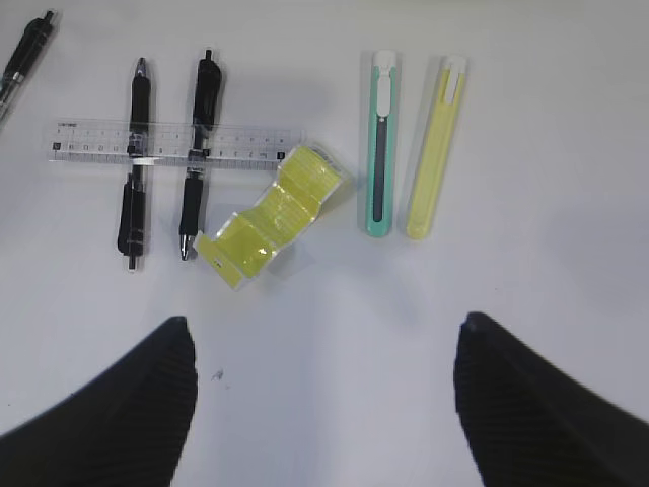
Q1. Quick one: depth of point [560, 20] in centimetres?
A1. 35.1 cm.

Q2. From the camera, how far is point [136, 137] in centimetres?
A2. 33.8 cm.

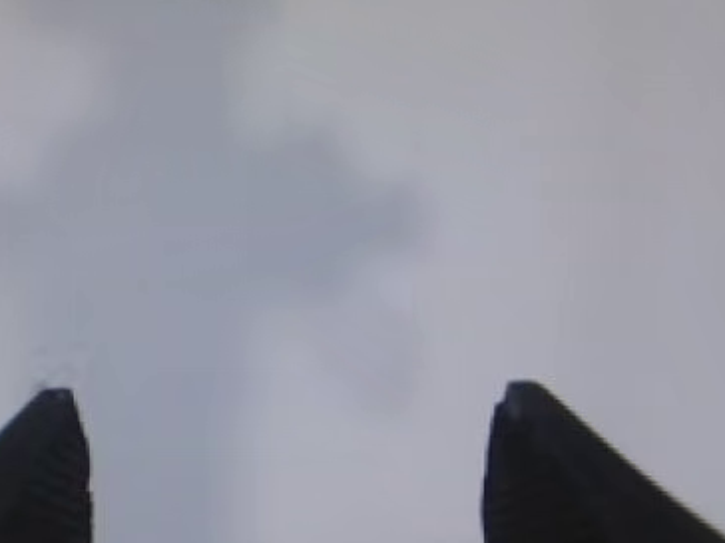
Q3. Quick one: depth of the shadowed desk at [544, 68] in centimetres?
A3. 39.4 cm.

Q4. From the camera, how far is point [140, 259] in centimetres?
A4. 37.6 cm.

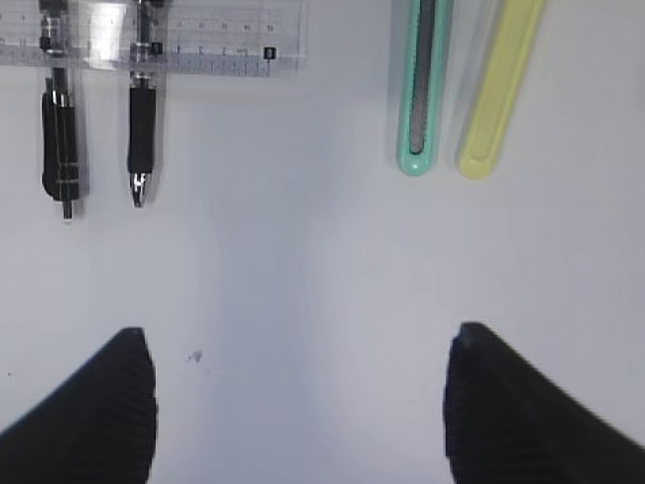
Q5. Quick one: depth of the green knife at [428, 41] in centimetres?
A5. 28.0 cm.

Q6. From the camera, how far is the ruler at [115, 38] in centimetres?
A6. 29.2 cm.

